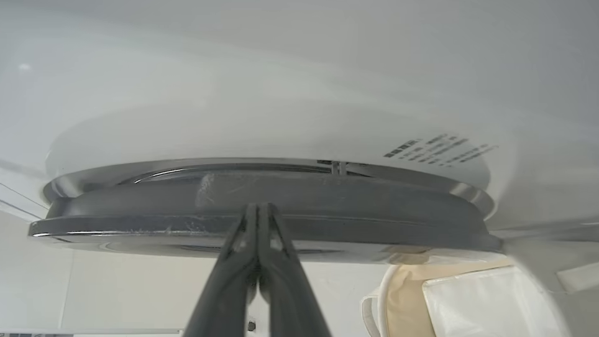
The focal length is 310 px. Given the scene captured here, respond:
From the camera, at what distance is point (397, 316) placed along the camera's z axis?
1.964ft

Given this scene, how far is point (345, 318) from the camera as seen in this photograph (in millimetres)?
928

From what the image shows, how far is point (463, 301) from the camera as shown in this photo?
1.796 feet

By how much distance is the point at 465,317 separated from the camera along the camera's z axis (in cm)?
54.1
